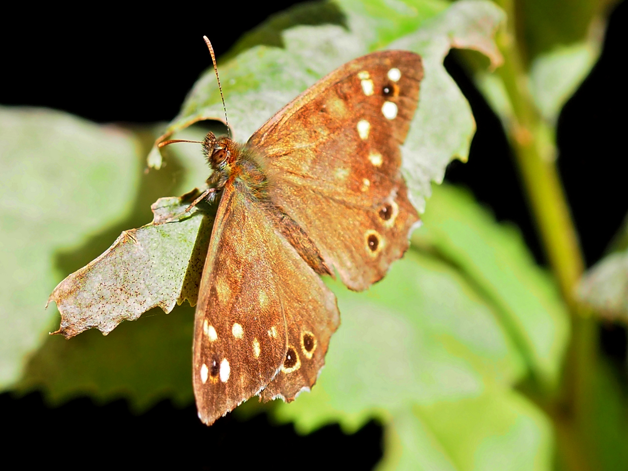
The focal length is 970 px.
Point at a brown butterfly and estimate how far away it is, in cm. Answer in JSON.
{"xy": [299, 228], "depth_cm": 10.2}
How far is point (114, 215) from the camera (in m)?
0.127
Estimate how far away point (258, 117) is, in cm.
9.9
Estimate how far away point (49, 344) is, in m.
0.114
